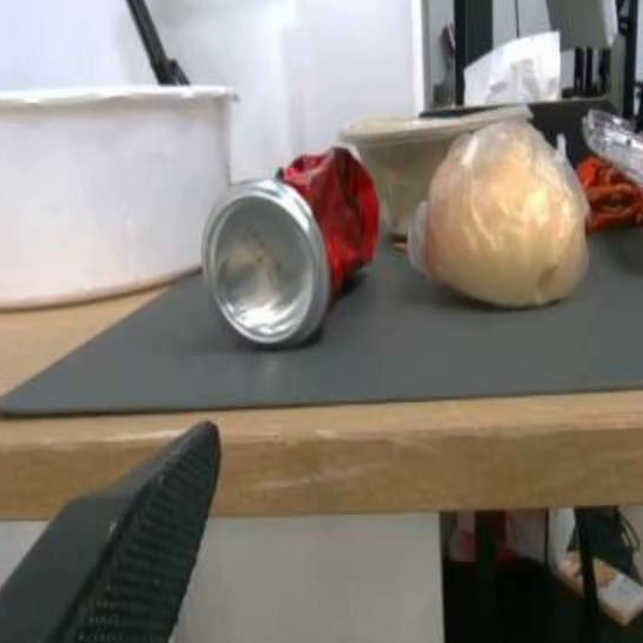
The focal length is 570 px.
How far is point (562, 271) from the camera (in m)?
0.267
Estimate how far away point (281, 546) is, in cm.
99.5
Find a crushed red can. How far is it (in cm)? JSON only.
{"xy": [289, 237], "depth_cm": 22.8}
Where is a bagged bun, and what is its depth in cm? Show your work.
Location: (499, 237)
Edges: (433, 180), (586, 250)
Apparent span = sqrt((586 - 433)**2 + (250 - 180)**2) = 168 px
True span ~ 7.8 cm
Distance = focal length * true span / apparent span = 570 * 7.8 / 168 = 26.5 cm
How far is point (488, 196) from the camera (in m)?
0.258
